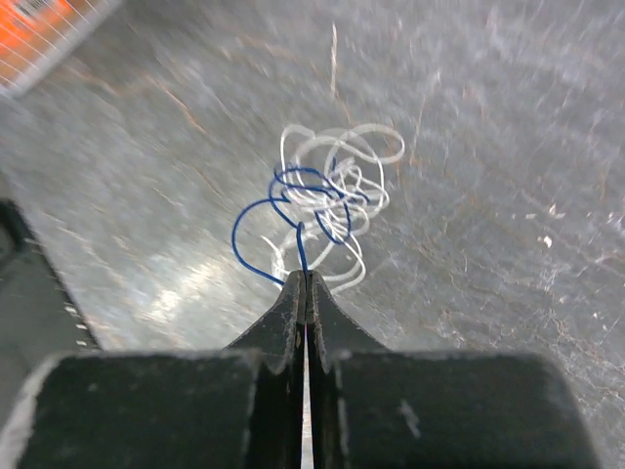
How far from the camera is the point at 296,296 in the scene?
116mm

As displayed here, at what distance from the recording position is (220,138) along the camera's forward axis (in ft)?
1.108

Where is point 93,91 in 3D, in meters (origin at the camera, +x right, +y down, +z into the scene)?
(-0.206, -0.136, 0.358)

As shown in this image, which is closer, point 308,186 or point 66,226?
point 308,186

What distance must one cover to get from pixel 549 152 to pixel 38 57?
46.6 cm

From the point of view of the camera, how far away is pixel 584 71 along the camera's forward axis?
308mm

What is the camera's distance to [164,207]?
0.336 meters

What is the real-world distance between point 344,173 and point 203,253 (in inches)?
5.42

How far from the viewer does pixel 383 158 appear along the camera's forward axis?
319 millimetres

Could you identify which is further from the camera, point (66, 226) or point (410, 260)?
point (66, 226)

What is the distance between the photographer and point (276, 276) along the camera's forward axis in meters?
0.318

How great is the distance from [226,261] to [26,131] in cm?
23.7

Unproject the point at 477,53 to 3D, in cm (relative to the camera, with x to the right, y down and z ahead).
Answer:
(14.1, -15.4, 32.0)

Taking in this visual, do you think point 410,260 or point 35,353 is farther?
point 35,353

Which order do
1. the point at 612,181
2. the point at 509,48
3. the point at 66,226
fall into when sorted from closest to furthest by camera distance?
the point at 612,181 < the point at 509,48 < the point at 66,226

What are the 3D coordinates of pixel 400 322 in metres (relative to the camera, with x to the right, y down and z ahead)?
(0.071, 0.069, 0.302)

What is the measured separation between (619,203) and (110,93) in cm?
44.6

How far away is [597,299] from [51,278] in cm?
45.4

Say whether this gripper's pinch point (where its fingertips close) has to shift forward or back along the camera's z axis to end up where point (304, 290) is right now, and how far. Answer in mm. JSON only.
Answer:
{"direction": "back", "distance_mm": 25}

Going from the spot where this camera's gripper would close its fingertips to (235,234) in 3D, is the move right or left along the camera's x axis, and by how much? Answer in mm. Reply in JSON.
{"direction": "left", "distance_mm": 62}

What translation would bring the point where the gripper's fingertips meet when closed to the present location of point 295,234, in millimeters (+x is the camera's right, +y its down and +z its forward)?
(-11, -18, 171)

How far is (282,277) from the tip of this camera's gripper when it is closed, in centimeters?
17.0

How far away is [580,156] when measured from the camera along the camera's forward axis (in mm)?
300

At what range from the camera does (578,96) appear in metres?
0.306

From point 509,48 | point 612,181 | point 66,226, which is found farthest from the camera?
point 66,226

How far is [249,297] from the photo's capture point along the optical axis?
0.318m

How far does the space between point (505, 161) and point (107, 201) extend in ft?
1.130
